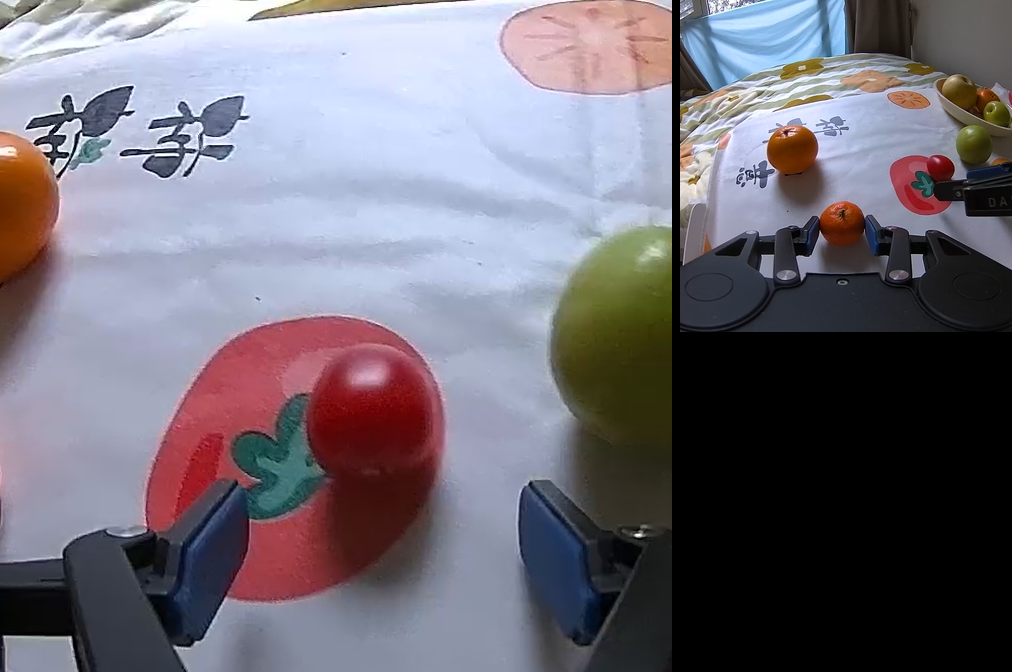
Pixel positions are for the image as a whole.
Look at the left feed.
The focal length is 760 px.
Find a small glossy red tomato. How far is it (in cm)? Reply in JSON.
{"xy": [376, 411], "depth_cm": 17.3}
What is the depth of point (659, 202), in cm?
22.6
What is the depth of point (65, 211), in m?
0.284
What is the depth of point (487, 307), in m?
0.213
